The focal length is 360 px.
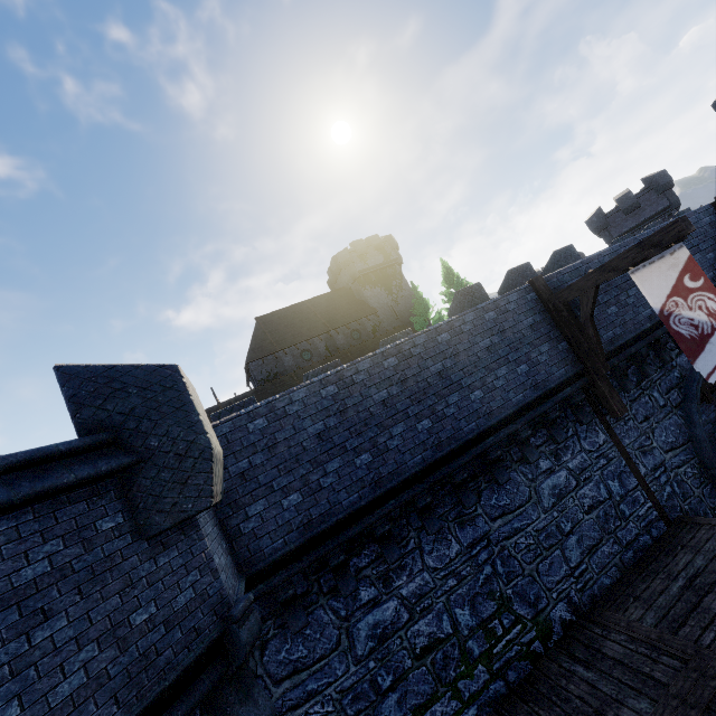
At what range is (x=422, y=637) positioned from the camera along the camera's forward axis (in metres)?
6.72

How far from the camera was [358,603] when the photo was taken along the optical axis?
261 inches

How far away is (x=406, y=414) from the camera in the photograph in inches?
294

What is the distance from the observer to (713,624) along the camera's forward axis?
612 cm

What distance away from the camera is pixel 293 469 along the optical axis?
21.6 ft

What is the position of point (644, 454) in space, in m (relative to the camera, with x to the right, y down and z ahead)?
(7.57, 2.55, 9.45)

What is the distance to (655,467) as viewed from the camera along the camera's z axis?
941 centimetres

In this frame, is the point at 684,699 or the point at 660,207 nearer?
the point at 684,699

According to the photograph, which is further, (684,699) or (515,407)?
(515,407)

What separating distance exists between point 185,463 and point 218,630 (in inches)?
74.5

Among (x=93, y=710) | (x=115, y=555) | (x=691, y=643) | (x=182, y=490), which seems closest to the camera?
(x=93, y=710)

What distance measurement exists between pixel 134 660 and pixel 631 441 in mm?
11169

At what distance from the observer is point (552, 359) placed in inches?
352

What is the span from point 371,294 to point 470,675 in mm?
37099

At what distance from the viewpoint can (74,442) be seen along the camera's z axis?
12.3 ft

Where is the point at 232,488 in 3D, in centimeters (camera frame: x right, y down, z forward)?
(-218, 226, 621)

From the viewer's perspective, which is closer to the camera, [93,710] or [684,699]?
[93,710]

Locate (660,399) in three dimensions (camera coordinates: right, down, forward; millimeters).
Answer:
(8618, 1195, 10195)

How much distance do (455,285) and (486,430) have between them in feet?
103

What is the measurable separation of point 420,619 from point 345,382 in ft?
15.5

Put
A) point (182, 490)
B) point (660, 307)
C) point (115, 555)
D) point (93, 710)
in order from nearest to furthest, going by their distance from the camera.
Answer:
point (93, 710)
point (115, 555)
point (182, 490)
point (660, 307)

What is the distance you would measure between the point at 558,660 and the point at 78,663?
806 centimetres

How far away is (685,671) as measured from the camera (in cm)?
562
